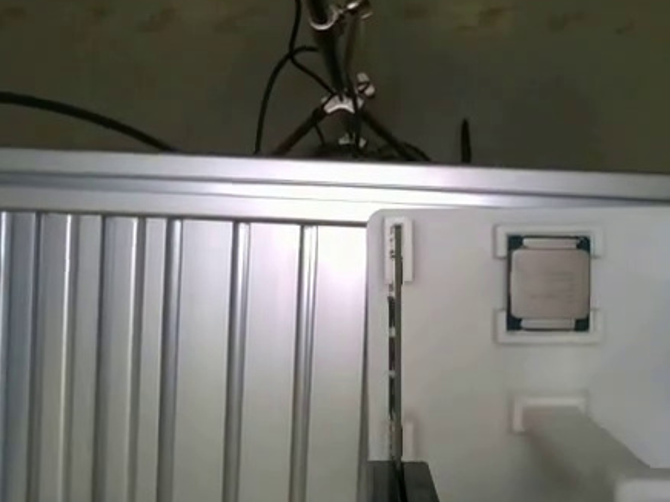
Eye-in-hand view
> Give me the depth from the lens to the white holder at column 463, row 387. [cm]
33.8 centimetres from the camera.
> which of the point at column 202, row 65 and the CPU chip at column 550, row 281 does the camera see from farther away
The farther one is the point at column 202, row 65.
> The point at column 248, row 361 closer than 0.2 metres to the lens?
no
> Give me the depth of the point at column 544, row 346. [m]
About 0.334 metres.
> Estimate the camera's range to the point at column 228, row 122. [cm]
About 120.9 centimetres from the camera.
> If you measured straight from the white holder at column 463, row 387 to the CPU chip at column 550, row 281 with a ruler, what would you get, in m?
Around 0.076 metres, point to point.
